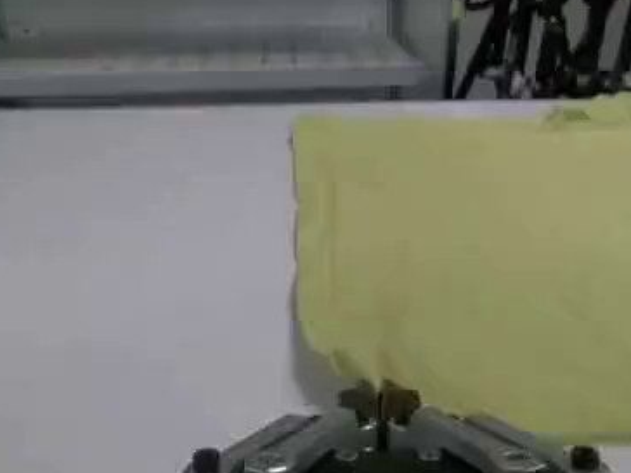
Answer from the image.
Give me the range from the camera to pixel 285,262. In mm, please. Answer in a sentence.
I'd estimate 350 mm.

So how far away from us is pixel 297,217 in this picture? In mm, please. Tell me briefly.
Approximately 391 mm.

How far away does pixel 591,444 sit from the point where this was shot? In mm, please. Answer in a sentence.
Pixel 591,444 sits about 221 mm away.

In three-dimensional space, how far apart are pixel 285,262 and pixel 80,144? In mm, please. Tell me briefly.
About 291 mm.

please estimate depth for pixel 80,144
In mm, please. Tell me briefly.
539 mm.

